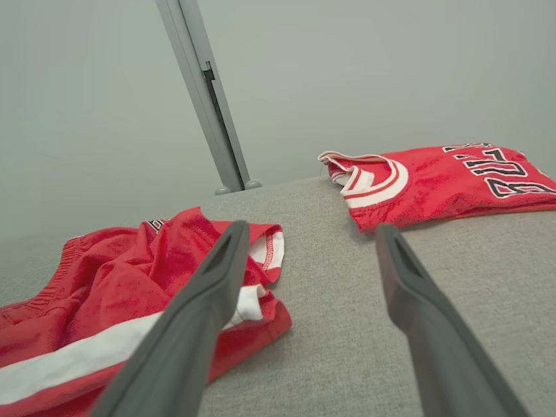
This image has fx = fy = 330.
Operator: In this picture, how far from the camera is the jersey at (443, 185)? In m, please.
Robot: About 0.295 m.
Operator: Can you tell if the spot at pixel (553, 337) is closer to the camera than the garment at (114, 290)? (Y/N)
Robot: Y.
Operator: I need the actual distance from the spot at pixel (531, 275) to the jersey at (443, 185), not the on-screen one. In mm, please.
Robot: About 112 mm.
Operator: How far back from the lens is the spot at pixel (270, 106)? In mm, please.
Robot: About 660 mm.
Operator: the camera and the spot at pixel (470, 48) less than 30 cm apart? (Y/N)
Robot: N.
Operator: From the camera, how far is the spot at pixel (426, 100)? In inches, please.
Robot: About 25.0 in.
